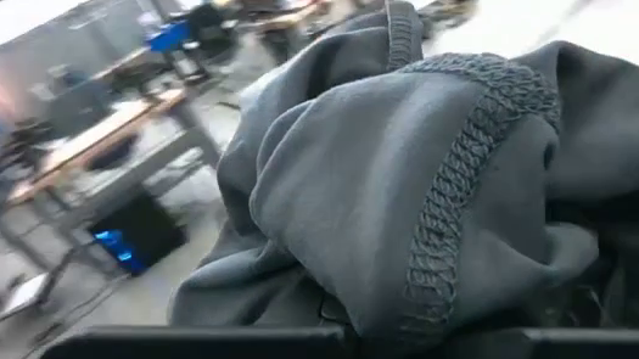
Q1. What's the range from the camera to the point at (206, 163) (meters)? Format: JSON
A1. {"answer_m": 3.31}

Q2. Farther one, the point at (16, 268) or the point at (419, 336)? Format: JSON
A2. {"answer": "point at (16, 268)"}

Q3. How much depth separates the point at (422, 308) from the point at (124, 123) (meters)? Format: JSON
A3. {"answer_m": 2.74}

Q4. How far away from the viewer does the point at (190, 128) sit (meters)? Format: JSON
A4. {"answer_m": 3.13}

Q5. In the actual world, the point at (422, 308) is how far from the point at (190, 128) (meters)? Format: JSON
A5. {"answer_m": 3.27}

